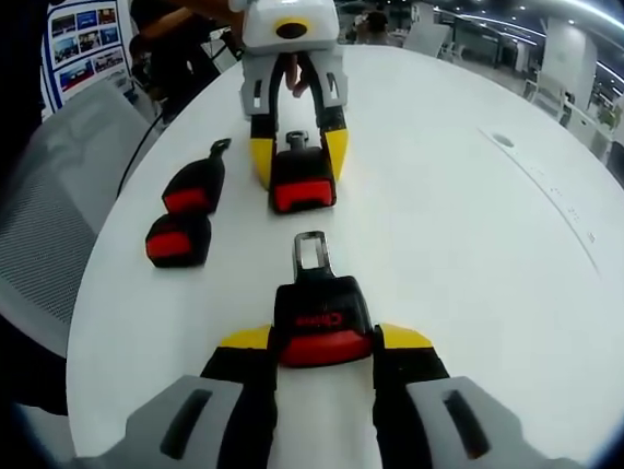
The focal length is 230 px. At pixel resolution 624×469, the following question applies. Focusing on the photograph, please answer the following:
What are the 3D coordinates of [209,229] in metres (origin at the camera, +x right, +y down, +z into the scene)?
(-0.087, -0.004, 0.182)

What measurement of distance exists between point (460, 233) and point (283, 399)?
0.17m

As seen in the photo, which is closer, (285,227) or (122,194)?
(285,227)

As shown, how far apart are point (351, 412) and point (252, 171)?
23.9cm

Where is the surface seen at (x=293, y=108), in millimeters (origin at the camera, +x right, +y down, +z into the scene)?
(-33, -218, 359)

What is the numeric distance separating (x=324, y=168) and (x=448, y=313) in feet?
0.47

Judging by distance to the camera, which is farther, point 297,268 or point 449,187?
point 449,187

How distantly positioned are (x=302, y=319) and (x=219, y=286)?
78 millimetres

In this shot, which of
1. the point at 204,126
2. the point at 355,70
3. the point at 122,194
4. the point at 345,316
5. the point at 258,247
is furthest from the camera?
the point at 355,70

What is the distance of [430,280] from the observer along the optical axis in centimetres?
14.0

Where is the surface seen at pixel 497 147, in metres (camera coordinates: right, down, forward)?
(0.274, -0.128, 0.241)

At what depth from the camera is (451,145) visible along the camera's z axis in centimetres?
24.3

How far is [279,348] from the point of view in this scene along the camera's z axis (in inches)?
4.11

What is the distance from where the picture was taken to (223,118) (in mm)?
381

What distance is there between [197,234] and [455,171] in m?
0.26

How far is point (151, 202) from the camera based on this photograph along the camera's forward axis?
24.0 centimetres

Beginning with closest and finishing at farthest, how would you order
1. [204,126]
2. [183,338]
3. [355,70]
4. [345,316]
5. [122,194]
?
[345,316]
[183,338]
[122,194]
[204,126]
[355,70]

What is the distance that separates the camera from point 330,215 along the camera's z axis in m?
0.19

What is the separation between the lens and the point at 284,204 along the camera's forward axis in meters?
0.18

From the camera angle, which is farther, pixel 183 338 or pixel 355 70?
pixel 355 70

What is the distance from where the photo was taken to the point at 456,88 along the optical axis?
0.44 metres

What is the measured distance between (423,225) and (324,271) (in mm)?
91

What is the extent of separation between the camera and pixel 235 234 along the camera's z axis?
18.8 cm
